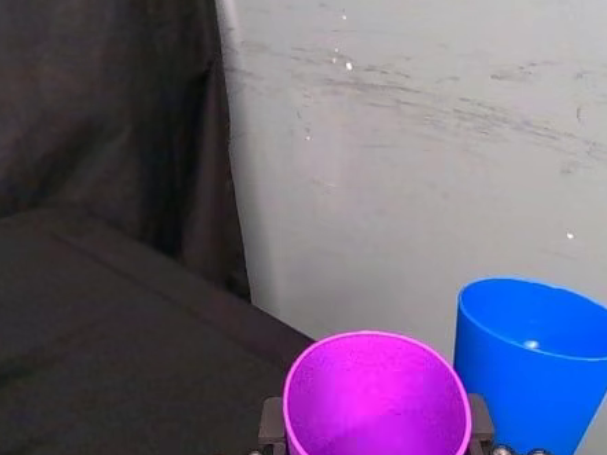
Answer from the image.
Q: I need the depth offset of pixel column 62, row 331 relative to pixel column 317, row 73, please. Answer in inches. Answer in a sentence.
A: My estimate is -9.5 inches.
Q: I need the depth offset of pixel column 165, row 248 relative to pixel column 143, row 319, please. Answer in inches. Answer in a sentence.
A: My estimate is 14.5 inches.
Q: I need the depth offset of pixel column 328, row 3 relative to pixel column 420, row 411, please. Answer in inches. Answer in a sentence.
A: My estimate is 20.9 inches.
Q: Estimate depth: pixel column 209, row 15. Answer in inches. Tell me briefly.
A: Close to 32.8 inches.
